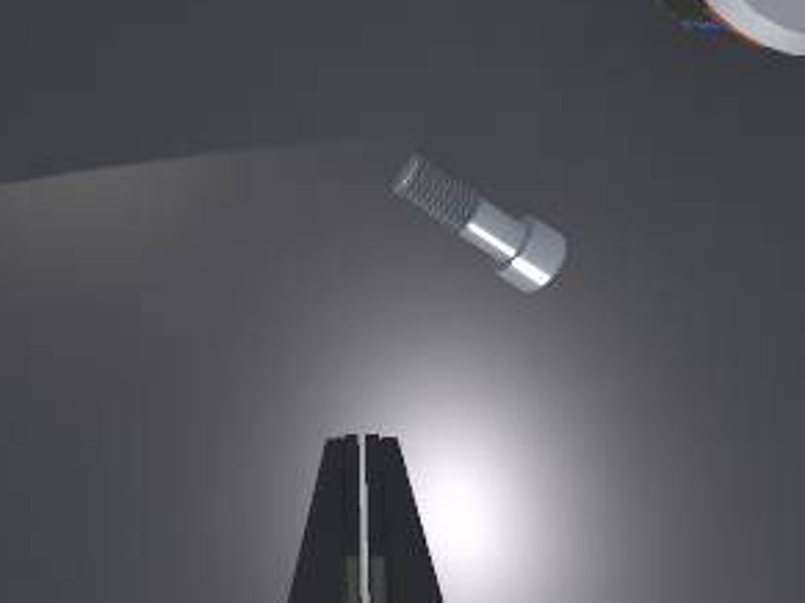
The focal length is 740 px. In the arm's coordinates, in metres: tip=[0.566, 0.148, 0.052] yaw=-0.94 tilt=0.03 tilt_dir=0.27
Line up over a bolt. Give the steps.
Bolt: pixel (471, 217)
Where the gripper would land: (354, 260)
Error right in the picture ≈ 0.031 m
Error up in the picture ≈ 0.017 m
Picture right, in the arm's axes = (cos(yaw), sin(yaw)) = (cos(-0.94), sin(-0.94)) = (0.590, -0.808)
Picture up, in the arm's axes = (-sin(yaw), cos(yaw)) = (0.808, 0.590)
Move = error right * picture right + error up * picture up = 0.031 * (0.590, -0.808) + 0.017 * (0.808, 0.590) = (0.032, -0.015) m
Target = tip + move = (0.566, 0.148) + (0.032, -0.015) = (0.598, 0.133) m
Distance to move = sqrt(0.032^2 + (-0.015)^2) = 0.035 m
Lined up before the move (within 0.02 m)? 0.035 >= 0.02, so no
